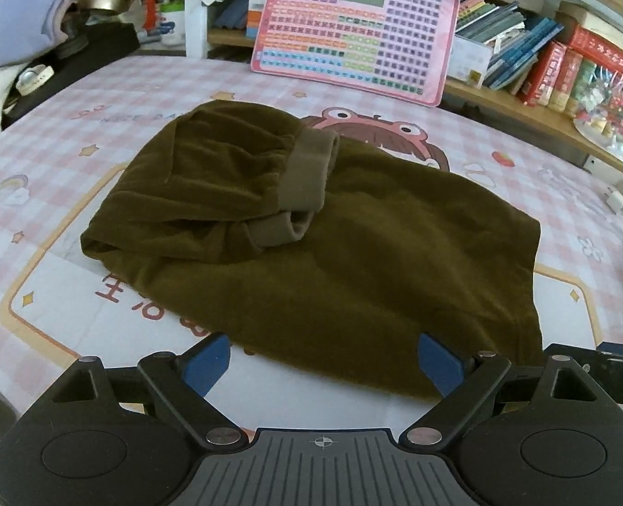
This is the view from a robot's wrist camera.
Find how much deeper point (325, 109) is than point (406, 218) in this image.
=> 157 mm behind.
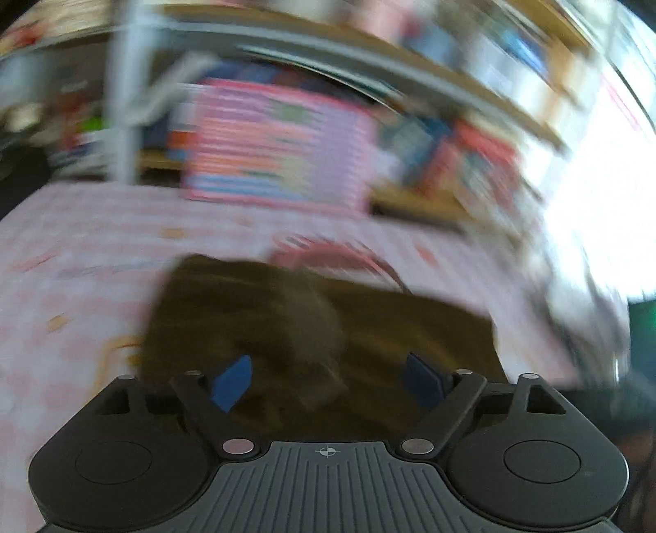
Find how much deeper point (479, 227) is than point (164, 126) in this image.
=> 196 mm behind.
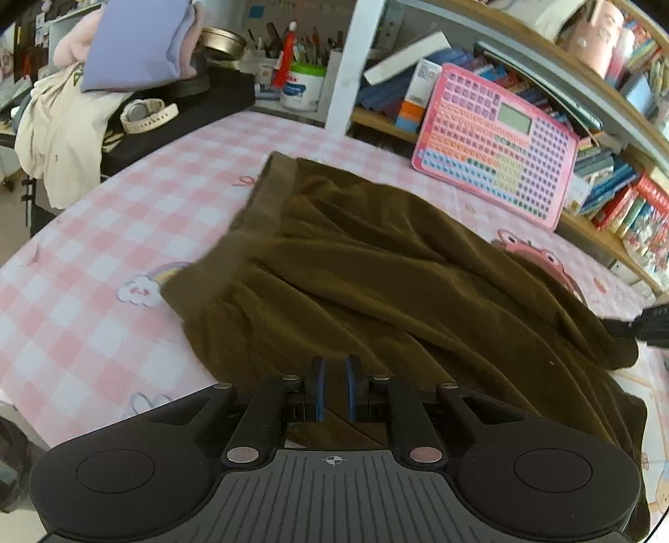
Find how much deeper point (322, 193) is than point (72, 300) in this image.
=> 115 mm behind.
